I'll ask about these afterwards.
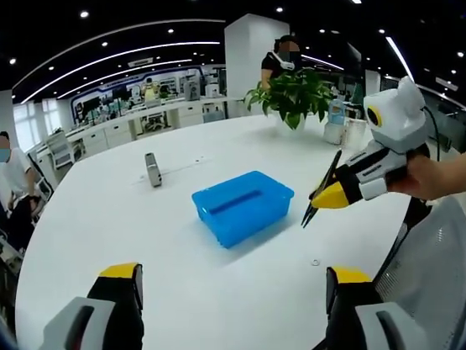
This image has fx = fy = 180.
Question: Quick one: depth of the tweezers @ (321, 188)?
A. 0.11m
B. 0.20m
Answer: B

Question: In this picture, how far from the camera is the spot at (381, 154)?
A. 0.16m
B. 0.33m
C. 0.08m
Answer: A

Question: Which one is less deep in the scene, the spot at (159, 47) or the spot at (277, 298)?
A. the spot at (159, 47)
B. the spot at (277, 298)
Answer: B

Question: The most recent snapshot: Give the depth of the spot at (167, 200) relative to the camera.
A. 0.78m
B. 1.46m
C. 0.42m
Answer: C

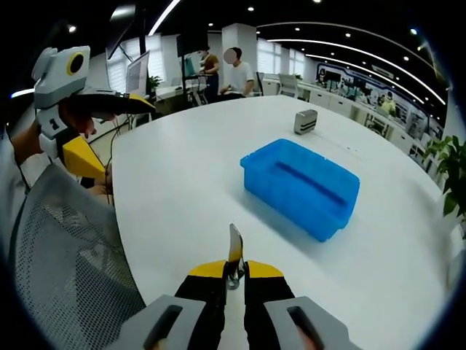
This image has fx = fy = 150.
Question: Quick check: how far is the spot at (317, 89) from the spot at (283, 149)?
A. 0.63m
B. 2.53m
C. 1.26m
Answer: B

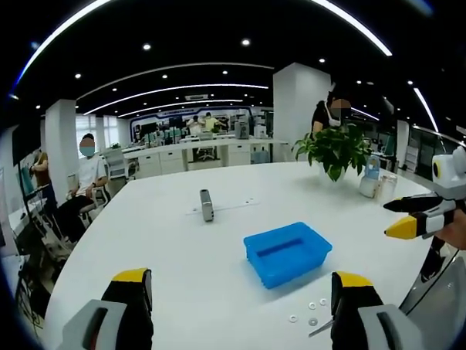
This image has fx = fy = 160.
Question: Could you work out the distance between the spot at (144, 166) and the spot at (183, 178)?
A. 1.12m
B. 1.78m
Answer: B

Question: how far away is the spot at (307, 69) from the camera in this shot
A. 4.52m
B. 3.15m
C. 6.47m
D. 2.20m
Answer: D

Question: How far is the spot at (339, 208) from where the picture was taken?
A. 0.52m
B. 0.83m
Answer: A

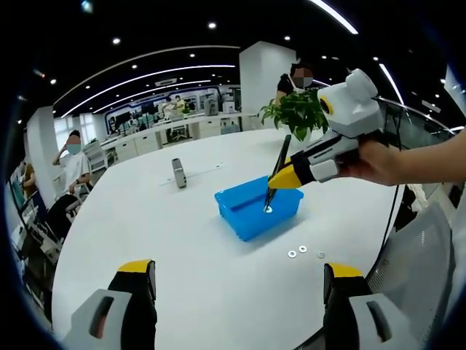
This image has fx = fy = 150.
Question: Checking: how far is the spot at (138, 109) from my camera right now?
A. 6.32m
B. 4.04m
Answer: B

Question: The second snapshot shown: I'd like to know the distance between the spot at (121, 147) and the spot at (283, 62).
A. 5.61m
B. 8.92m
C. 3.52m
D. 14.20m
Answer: A

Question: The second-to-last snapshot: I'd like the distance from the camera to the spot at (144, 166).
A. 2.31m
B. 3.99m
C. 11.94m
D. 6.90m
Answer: A

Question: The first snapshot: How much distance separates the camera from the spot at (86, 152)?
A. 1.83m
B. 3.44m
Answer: A

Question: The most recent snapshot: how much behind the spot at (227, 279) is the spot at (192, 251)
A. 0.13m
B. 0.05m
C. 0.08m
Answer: B

